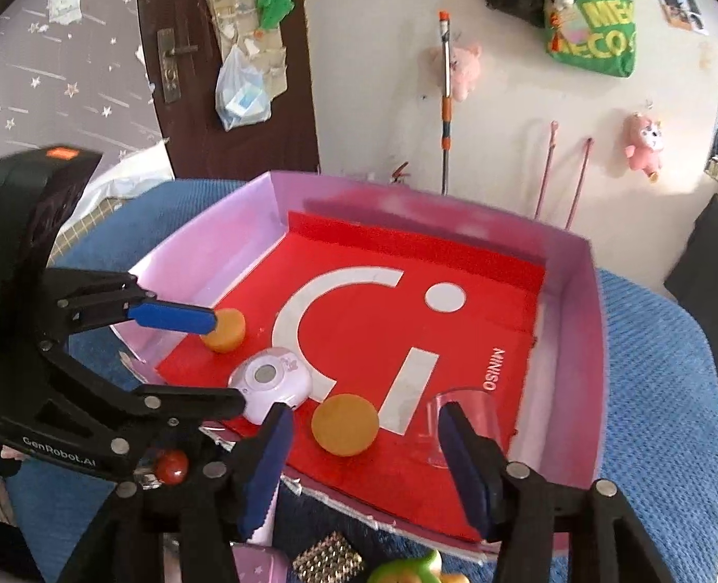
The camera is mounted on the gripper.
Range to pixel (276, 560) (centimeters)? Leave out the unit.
11.0

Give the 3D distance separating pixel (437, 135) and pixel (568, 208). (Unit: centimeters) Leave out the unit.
62.3

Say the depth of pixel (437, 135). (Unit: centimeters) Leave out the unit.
120.2

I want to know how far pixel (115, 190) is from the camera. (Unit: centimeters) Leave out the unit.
61.3

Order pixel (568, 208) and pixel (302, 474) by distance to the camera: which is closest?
pixel (302, 474)

